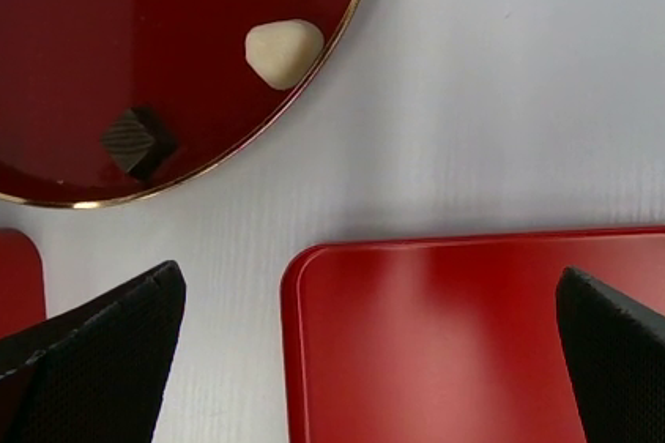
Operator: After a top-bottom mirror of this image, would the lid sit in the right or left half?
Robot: right
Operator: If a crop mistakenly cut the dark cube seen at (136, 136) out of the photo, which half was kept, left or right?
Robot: right
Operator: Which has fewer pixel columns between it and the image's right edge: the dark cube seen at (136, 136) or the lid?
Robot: the lid
